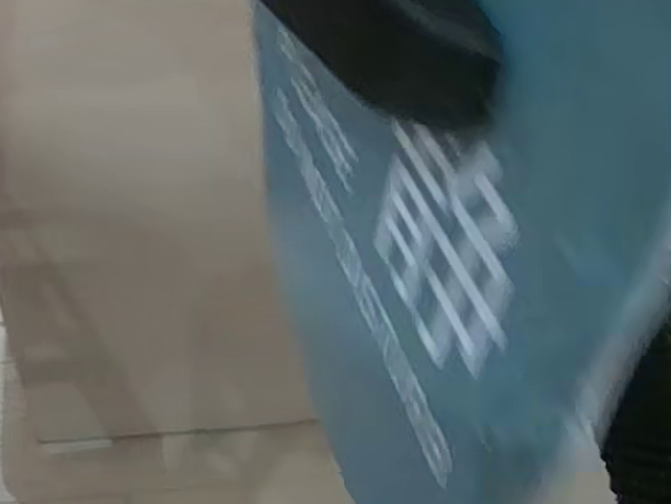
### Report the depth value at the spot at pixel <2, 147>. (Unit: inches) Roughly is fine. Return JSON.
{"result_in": 28}

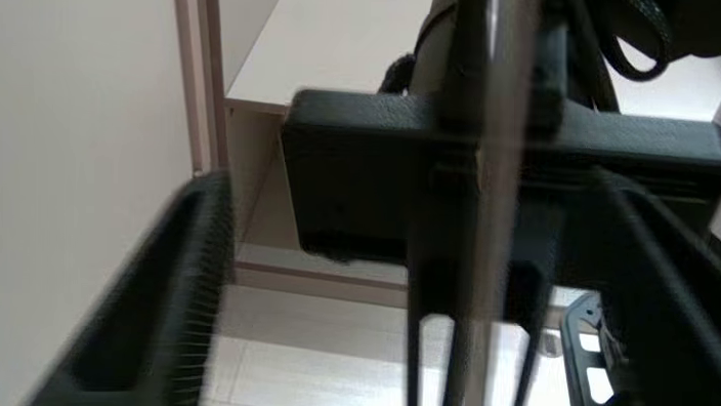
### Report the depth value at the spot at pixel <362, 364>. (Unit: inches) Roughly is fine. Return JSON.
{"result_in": 47}

